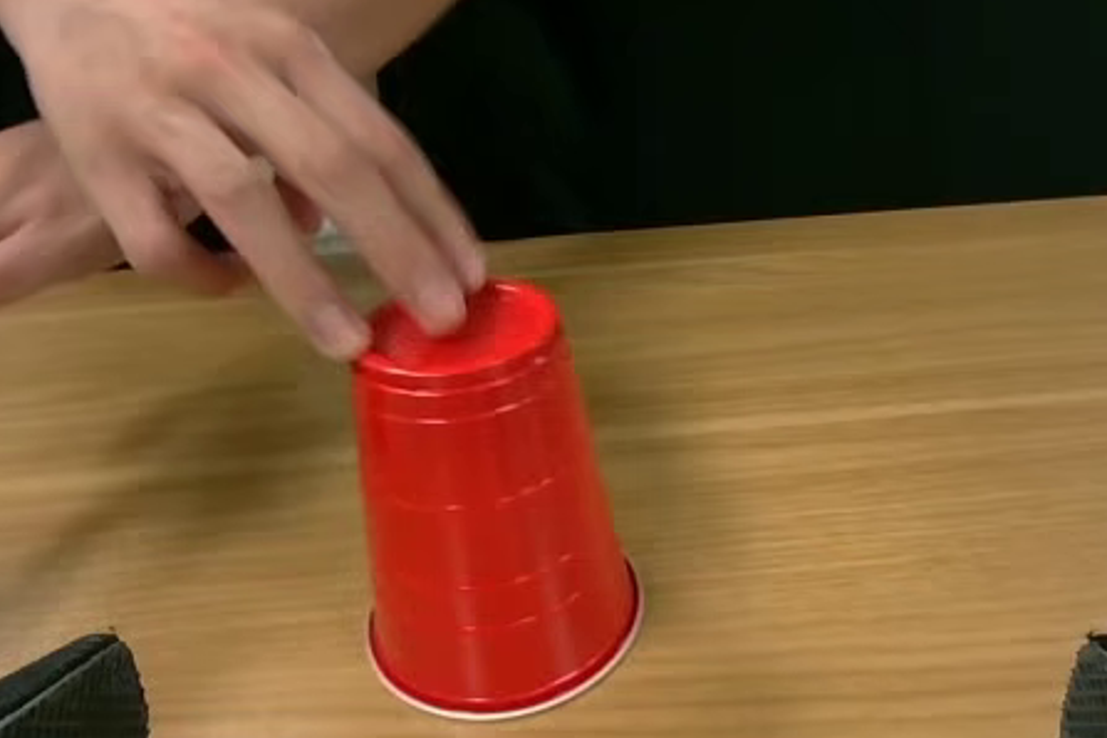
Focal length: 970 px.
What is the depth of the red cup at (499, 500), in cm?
29.3
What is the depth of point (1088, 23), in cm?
92.9
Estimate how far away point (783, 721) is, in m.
0.291
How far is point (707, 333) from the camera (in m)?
0.509
